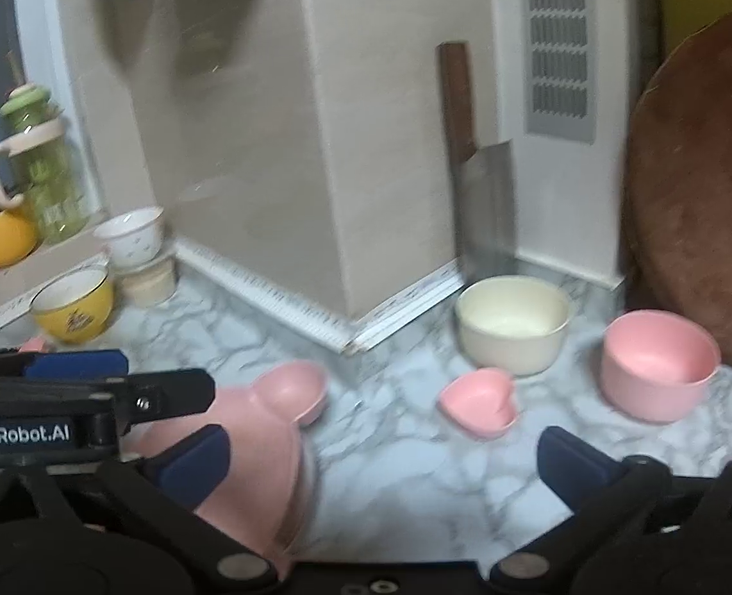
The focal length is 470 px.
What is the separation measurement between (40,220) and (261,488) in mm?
590

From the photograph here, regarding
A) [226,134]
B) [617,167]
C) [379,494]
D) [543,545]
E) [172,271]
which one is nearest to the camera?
[543,545]

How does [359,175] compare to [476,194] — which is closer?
[359,175]

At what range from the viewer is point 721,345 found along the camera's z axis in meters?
0.396

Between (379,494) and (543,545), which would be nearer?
(543,545)

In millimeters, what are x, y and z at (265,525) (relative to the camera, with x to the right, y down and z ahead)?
(-70, 155, 296)

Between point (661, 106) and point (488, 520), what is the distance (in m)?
0.376

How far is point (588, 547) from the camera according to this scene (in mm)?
59

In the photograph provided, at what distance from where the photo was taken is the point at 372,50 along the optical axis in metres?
0.348

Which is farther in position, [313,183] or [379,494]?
[313,183]

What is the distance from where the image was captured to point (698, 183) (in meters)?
0.347

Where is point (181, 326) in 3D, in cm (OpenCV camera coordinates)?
(-24.9, 3.7, 61.0)

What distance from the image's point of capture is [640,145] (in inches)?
14.54

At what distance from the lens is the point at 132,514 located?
6.6 centimetres

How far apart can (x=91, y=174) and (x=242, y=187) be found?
1.430ft

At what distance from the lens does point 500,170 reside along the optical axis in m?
0.481

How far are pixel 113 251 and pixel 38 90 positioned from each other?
292 mm

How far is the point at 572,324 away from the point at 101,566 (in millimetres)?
533

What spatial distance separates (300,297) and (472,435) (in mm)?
217

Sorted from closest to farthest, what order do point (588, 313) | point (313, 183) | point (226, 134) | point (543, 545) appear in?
point (543, 545) < point (313, 183) < point (226, 134) < point (588, 313)

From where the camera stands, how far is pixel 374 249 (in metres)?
0.422

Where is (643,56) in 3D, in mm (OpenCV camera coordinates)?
(275, -247, 375)

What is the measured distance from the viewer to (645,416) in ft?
1.181
